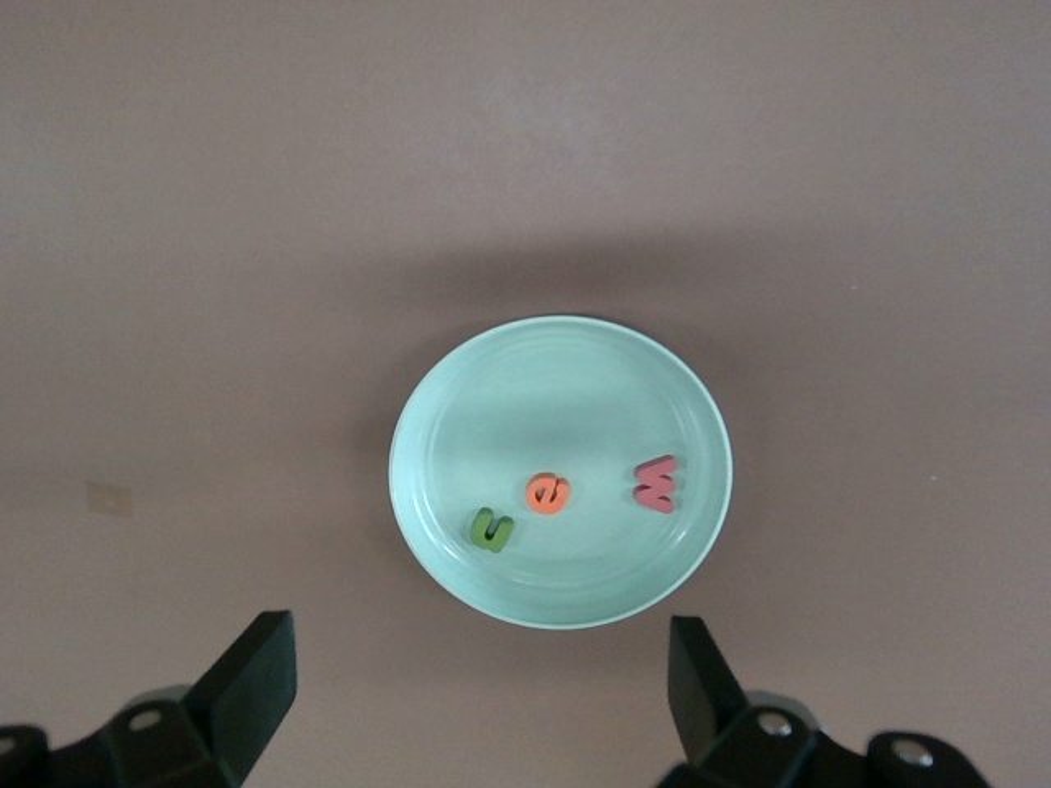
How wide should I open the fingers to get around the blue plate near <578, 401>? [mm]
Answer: It measures about 197 mm.
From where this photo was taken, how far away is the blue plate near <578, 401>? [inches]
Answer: It's 14.9 in away.
